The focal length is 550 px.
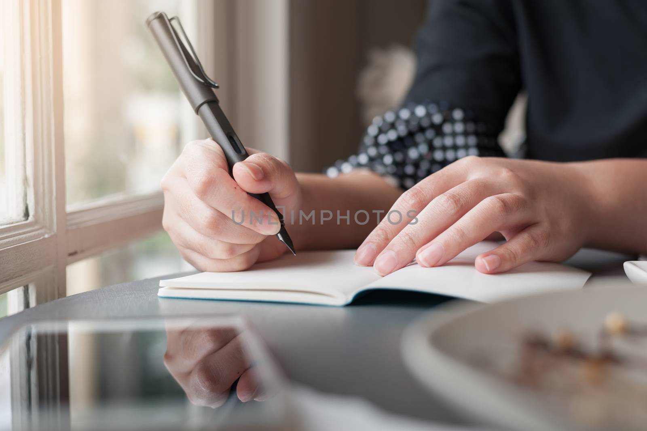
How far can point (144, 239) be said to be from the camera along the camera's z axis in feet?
2.55

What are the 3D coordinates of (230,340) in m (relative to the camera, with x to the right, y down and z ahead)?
(-0.04, 0.06, 0.25)

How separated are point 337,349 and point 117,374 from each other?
0.31ft

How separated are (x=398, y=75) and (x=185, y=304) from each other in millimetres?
1671

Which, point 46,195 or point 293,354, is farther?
point 46,195

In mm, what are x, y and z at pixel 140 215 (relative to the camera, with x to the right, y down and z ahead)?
(-252, -1, 756)

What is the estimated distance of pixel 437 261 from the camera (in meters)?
0.38

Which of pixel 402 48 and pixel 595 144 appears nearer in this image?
pixel 595 144

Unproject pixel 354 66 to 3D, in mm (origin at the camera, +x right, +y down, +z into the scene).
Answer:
(98, -473, 1743)

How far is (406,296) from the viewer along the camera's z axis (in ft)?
1.17

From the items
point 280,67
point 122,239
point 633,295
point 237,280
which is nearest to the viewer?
point 633,295

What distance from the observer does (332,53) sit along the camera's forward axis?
1.58 metres

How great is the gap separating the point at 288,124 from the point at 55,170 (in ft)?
2.46

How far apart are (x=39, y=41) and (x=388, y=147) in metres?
0.42

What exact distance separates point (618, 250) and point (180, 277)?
390 mm

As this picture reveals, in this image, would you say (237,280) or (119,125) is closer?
(237,280)

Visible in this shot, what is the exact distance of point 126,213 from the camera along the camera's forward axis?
717 millimetres

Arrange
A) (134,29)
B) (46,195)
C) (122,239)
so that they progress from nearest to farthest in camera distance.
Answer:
(46,195), (122,239), (134,29)

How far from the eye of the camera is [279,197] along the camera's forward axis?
1.44ft

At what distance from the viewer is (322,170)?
1.55m

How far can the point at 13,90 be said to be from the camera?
18.0 inches

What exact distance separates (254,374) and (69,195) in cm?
47

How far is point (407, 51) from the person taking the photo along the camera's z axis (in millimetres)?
1940
